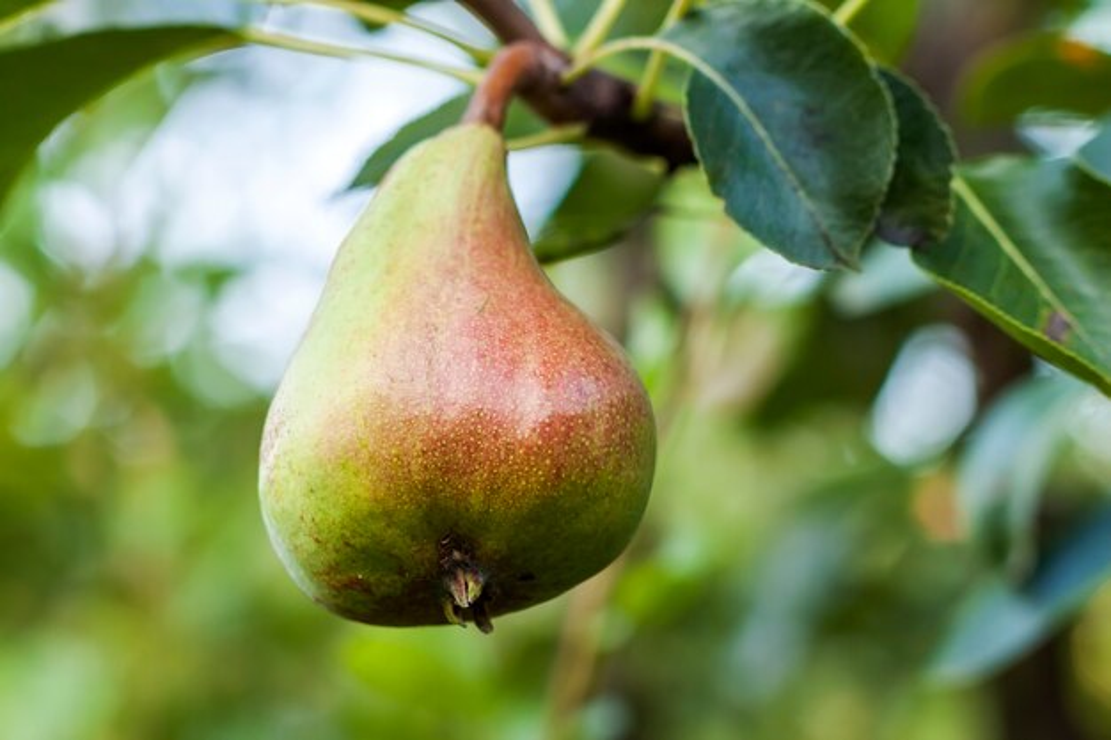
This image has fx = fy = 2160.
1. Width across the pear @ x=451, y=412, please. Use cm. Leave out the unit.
6.0
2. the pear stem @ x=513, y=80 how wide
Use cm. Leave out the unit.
0.8
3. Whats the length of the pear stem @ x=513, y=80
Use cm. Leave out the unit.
2.0
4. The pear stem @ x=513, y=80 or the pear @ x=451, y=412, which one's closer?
pear
